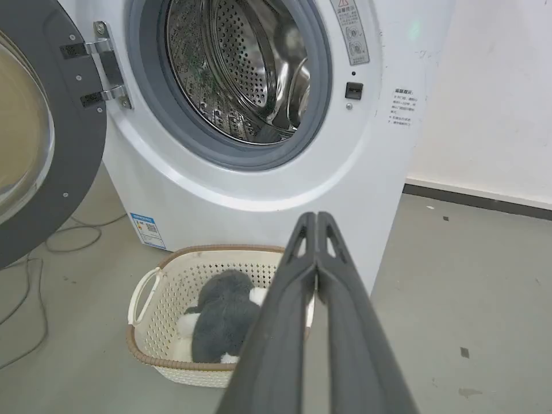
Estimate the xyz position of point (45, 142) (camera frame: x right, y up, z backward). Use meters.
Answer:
(-0.310, 0.087, -0.408)

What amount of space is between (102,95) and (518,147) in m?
1.062

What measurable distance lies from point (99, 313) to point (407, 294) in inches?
29.07

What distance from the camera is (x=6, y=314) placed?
27.70 inches

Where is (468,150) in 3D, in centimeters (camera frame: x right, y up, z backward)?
(61.0, 17.9, -82.2)

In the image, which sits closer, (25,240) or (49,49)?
(49,49)

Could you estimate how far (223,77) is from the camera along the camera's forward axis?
864mm

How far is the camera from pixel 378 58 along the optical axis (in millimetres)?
343

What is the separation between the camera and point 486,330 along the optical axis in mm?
584

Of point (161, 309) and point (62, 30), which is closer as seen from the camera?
point (62, 30)

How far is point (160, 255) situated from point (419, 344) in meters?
0.699

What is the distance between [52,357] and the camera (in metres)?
0.617

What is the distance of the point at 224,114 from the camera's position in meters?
0.833

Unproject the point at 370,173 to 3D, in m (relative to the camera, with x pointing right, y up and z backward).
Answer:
(0.148, 0.053, -0.430)

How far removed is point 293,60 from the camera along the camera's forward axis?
2.492 feet

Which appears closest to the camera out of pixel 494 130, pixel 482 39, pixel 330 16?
pixel 330 16

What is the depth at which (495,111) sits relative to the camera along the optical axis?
73.1 centimetres

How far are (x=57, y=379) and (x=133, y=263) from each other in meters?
0.300

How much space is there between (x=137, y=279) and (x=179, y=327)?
0.229 metres

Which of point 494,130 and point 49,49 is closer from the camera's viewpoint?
point 49,49

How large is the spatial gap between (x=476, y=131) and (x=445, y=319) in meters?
0.566

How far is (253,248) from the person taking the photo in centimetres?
62.0

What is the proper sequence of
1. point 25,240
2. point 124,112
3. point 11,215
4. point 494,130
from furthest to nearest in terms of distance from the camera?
point 494,130 → point 124,112 → point 25,240 → point 11,215
